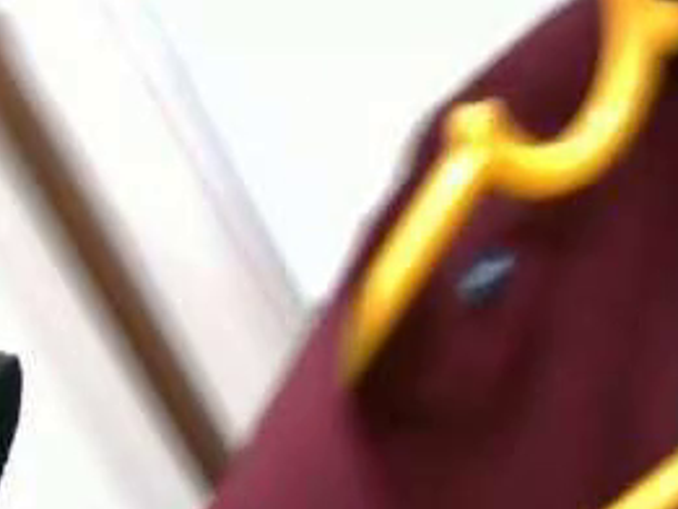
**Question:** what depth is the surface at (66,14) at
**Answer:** 106.4 cm

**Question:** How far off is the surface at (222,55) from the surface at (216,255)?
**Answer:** 22.4 cm

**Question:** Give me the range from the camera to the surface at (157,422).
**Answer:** 88.3 cm

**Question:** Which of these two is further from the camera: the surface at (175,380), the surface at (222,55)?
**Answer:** the surface at (222,55)

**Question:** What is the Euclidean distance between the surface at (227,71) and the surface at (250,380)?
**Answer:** 34.3 cm

